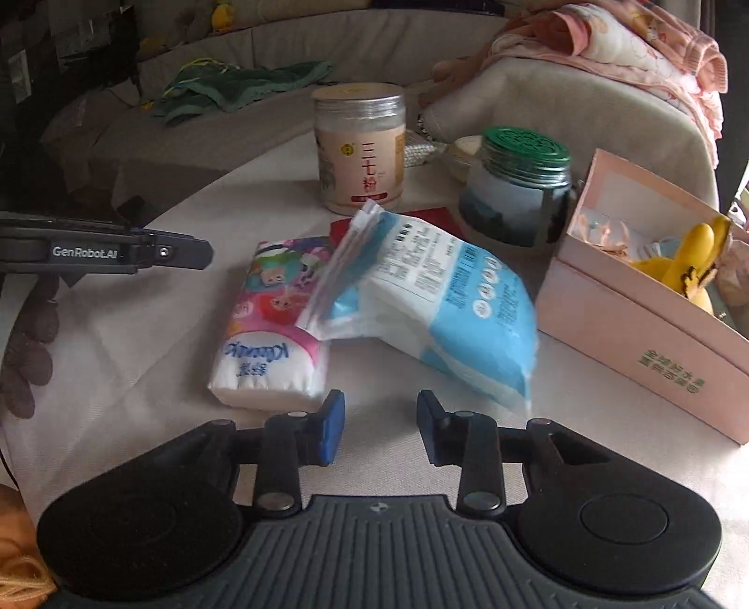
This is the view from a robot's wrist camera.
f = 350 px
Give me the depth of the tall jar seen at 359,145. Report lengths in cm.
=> 23.5 centimetres.
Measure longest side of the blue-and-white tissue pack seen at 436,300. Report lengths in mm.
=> 111 millimetres.
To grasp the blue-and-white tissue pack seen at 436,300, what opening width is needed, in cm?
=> 6.6 centimetres.
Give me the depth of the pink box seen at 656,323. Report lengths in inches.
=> 5.6 inches.
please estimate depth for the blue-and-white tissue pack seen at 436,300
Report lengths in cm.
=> 15.1 centimetres.
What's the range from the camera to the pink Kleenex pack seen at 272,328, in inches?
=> 6.7 inches.
